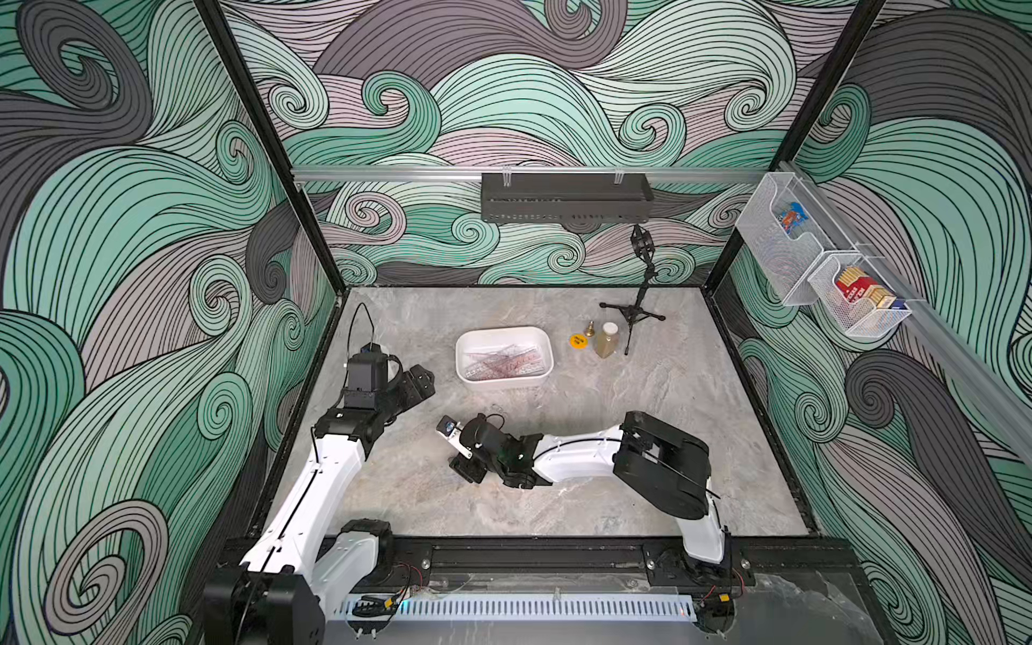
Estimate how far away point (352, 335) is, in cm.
115.4
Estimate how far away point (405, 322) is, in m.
1.164
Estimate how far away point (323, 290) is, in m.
1.189
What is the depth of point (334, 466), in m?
0.506
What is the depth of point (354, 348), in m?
1.087
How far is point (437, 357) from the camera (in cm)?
106.2
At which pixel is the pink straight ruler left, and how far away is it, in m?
(529, 363), 1.044 m
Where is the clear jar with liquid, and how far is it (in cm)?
(607, 339), 100.5 cm
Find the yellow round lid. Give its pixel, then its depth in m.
(577, 341), 1.100 m
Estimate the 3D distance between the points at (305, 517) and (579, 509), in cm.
56.1
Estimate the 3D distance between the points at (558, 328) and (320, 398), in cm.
66.1
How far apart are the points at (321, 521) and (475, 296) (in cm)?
82.2
